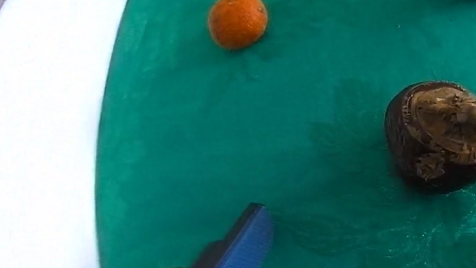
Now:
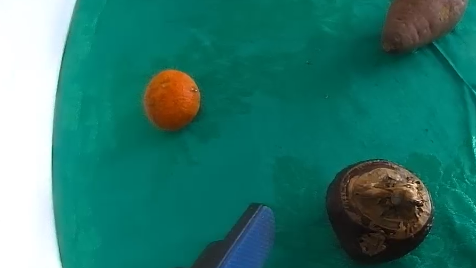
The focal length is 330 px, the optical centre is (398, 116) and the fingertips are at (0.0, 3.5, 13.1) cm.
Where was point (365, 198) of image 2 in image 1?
[429, 113]
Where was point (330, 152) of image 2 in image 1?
[398, 78]
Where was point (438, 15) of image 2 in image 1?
out of view
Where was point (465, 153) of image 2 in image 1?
out of view
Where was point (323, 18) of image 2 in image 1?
out of view
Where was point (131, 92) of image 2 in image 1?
[199, 17]
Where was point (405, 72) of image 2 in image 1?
out of view
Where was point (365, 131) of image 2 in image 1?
[436, 61]
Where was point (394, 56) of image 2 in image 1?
out of view
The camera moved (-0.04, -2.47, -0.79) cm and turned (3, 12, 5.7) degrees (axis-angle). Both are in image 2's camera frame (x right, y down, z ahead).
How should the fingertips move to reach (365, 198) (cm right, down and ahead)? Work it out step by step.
Match in image 1: (429, 113)
Lens distortion: small
With the camera's turn undone = (429, 113) rotated by (-3, -12, -5.7) degrees = (360, 131)
Shift in y = 131 − 198 = -67 px
Pixels from centre = 131 − 116 = 15 px
Depth = (focal length × move down − pixels from centre × move ahead) ÷ shift = (330 × (-2.47) − 15 × (-0.79)) ÷ (-67) = (-815.1 − (-11.85)) ÷ (-67) = -803.25 ÷ (-67) = 12.0 cm
Right of the camera = (x − centre x) × depth ÷ focal length = (365 − 398) × 12.0 ÷ 330 = -1.2 cm
Down from the camera = (y − centre y) × depth ÷ focal length = (198 − 116) × 12.0 ÷ 330 = 3.0 cm
From the fingertips = (right, down, depth) − fingertips = (-1.2, 3.0, 12.0) − (0.0, 3.5, 13.1) = (-1.2, -0.5, -1.1) cm
Between the fingers? yes
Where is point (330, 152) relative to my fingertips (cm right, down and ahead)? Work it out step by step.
Match in image 1: (398, 78)
Lens distortion: small
With the camera's turn undone = (398, 78) rotated by (-3, -12, -5.7) degrees = (325, 98)
Shift in y = 98 − 152 = -54 px
Pixels from centre = 98 − 116 = -18 px
Depth = (focal length × move down − pixels from centre × move ahead) ÷ shift = (330 × (-2.47) − (-18) × (-0.79)) ÷ (-54) = (-815.1 − 14.22) ÷ (-54) = -829.32 ÷ (-54) = 15.4 cm
Right of the camera = (x − centre x) × depth ÷ focal length = (330 − 398) × 15.4 ÷ 330 = -3.2 cm
Down from the camera = (y − centre y) × depth ÷ focal length = (152 − 116) × 15.4 ÷ 330 = 1.7 cm
From the fingertips = (right, down, depth) − fingertips = (-3.2, 1.7, 15.4) − (0.0, 3.5, 13.1) = (-3.2, -1.8, 2.3) cm
Between the fingers? no
